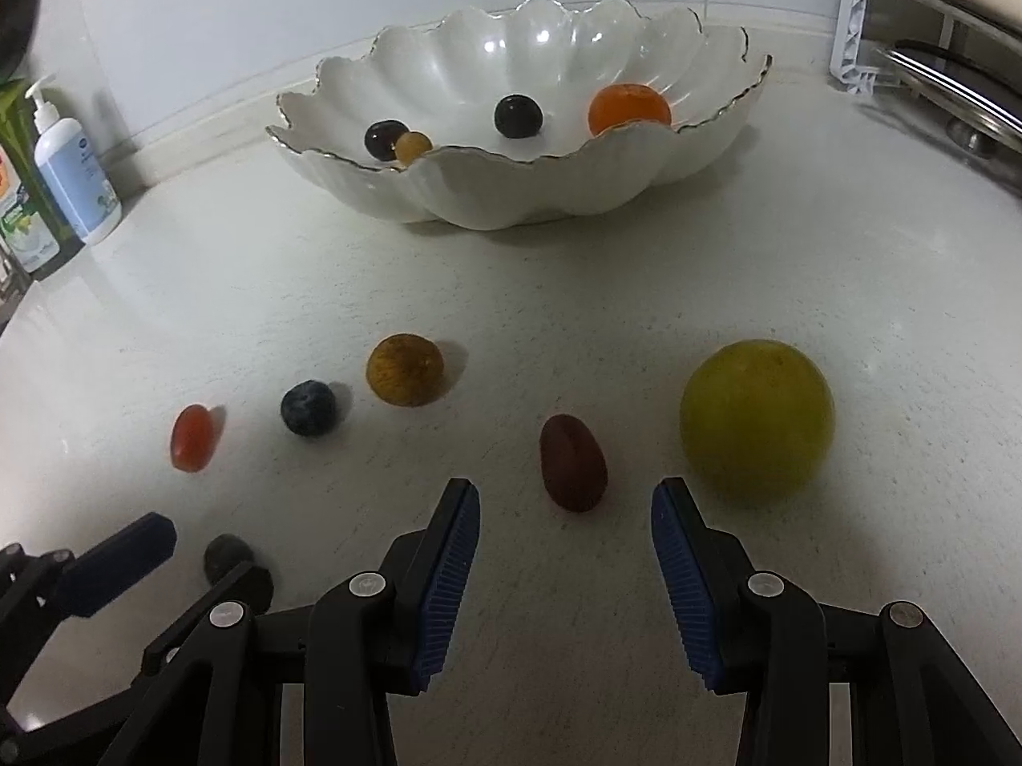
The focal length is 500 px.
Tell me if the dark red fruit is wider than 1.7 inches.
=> No.
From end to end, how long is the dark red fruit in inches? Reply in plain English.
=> My estimate is 1.2 inches.
